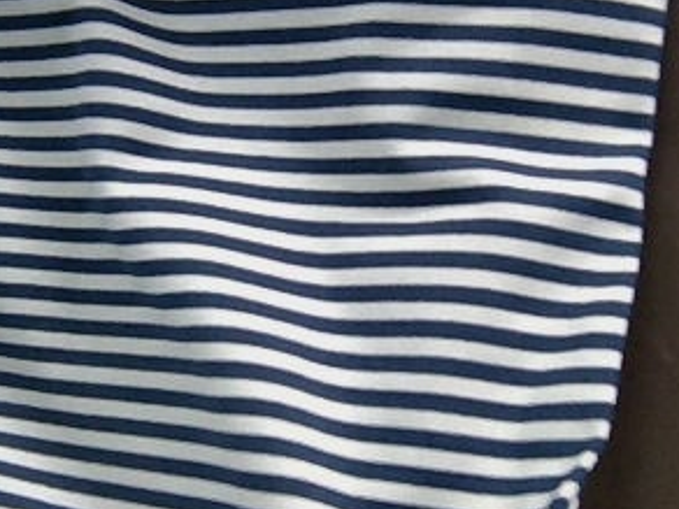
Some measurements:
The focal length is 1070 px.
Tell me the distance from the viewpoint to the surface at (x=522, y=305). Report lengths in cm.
22.5
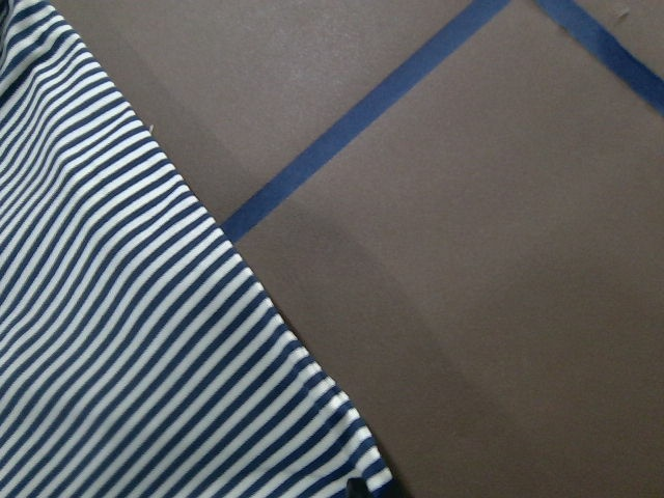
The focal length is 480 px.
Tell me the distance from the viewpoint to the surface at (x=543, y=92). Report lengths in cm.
17.5
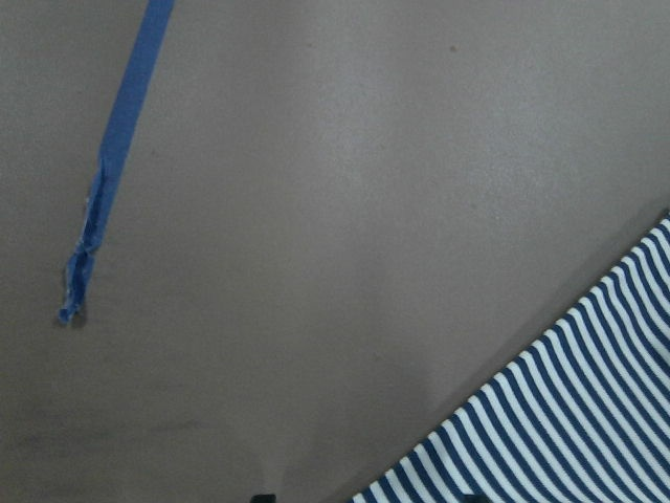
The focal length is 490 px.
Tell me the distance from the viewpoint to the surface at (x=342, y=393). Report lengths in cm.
16.7
